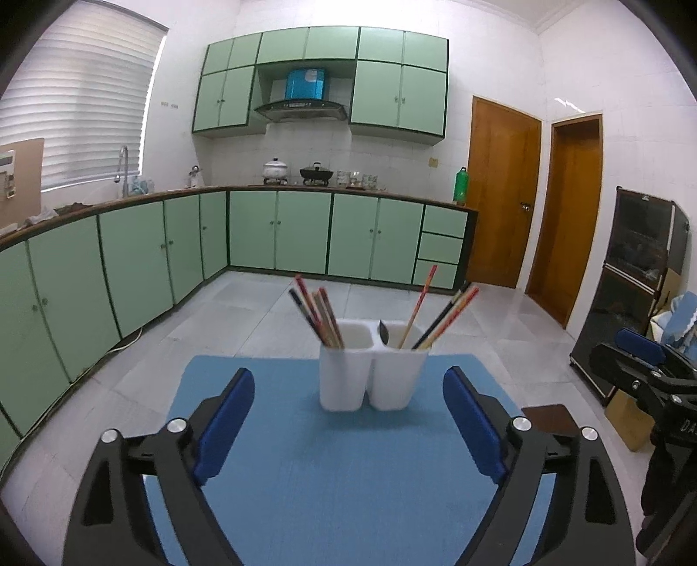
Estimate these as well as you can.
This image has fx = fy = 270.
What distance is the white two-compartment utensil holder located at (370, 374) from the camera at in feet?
1.2
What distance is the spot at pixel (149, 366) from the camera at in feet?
3.3
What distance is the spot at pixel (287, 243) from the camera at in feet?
7.1
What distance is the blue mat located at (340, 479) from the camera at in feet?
0.9
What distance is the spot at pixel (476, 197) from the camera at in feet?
7.7
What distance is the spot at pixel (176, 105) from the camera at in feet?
5.0
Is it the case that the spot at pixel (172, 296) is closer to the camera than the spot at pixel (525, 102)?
Yes
